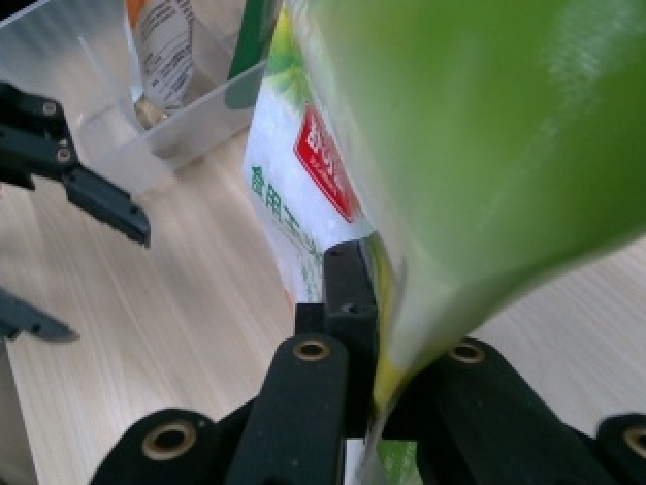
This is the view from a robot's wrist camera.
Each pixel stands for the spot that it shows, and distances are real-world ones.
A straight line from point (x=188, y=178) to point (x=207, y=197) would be three centimetres long.
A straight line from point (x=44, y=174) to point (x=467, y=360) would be nineteen centimetres long.
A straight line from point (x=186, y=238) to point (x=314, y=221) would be nineteen centimetres long.
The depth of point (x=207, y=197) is thirty-three centimetres.
